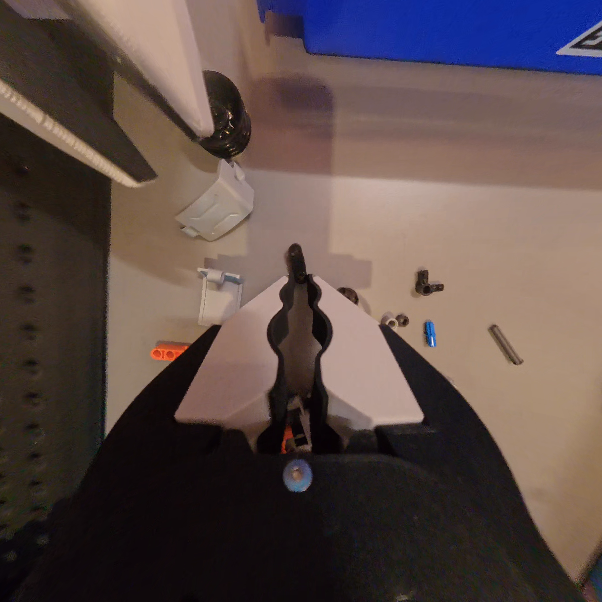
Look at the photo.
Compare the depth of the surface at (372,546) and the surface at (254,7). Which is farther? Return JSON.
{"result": "surface at (254,7)"}
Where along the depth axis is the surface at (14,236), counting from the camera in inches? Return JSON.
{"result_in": 5.1}
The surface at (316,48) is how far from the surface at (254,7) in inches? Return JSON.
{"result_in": 1.5}
